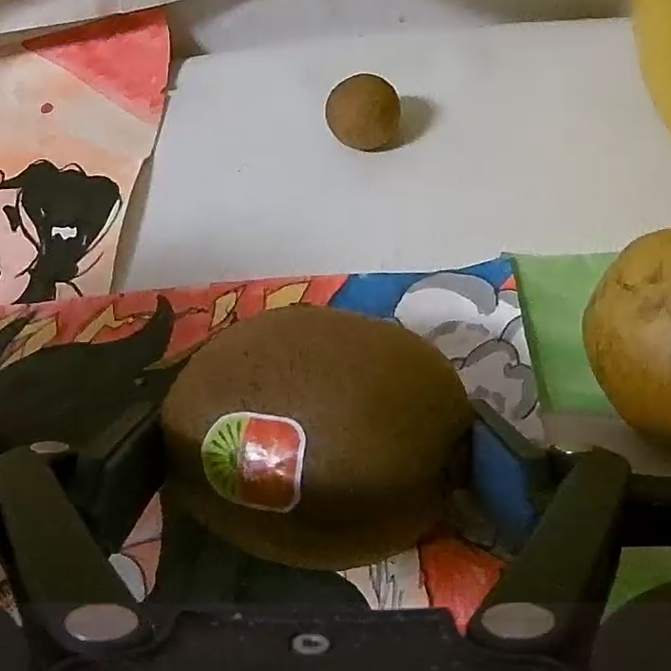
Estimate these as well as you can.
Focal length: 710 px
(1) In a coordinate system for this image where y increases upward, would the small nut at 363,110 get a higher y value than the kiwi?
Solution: yes
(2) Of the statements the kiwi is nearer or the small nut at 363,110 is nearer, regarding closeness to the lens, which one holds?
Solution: the kiwi is nearer
